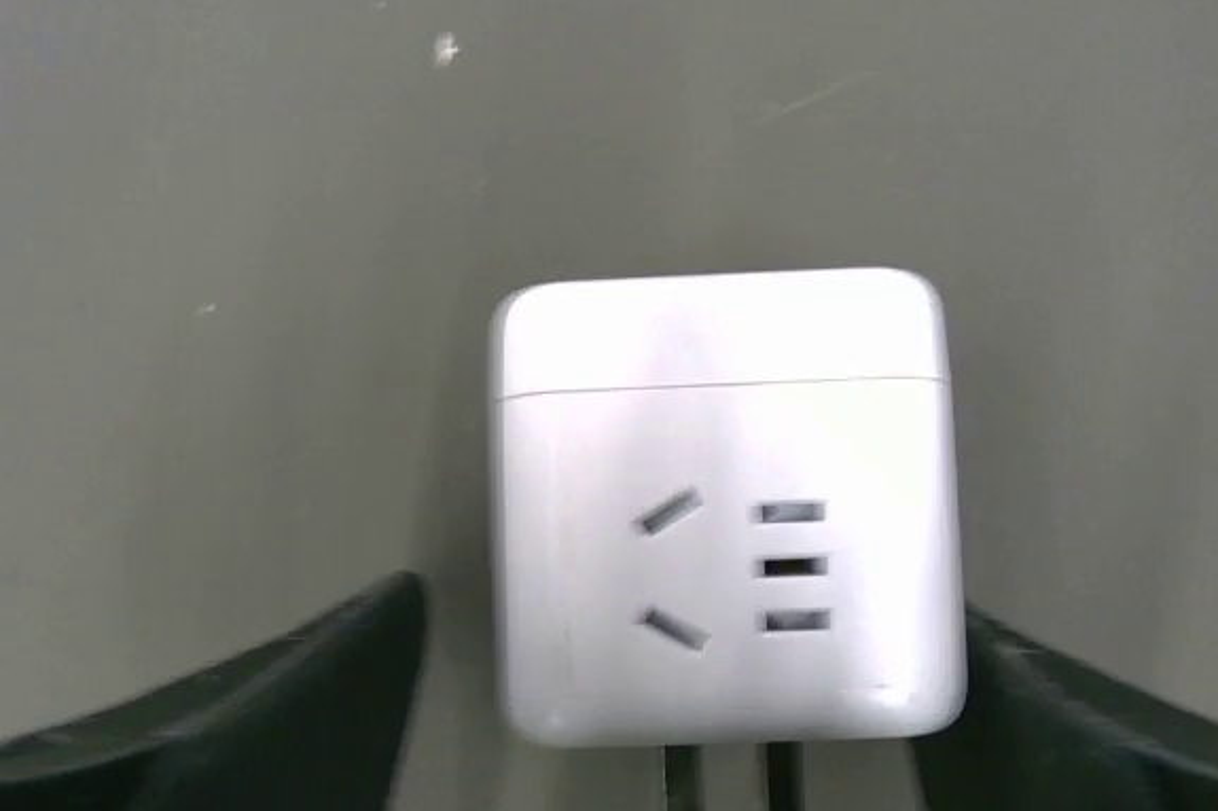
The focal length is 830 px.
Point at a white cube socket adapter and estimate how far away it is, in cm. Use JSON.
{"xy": [727, 536], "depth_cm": 9.6}
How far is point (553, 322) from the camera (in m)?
0.100
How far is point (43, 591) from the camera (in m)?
0.159
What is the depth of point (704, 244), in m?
0.159
